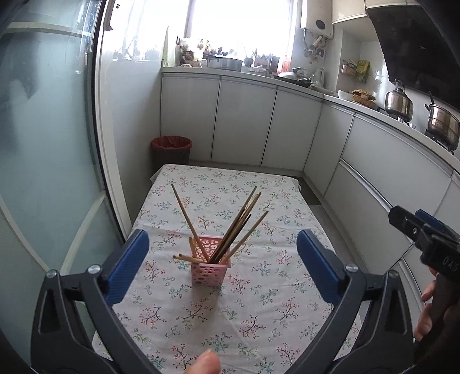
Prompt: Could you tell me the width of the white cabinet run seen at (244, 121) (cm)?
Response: 39.2 cm

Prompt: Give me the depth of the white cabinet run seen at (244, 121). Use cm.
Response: 119.3 cm

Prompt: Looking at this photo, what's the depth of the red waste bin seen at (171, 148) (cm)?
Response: 97.1 cm

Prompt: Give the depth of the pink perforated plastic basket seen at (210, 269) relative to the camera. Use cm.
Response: 30.7 cm

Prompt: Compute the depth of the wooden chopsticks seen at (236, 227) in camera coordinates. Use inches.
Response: 12.9 in

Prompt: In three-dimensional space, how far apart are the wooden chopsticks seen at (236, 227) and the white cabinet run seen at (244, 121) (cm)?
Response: 101.3 cm

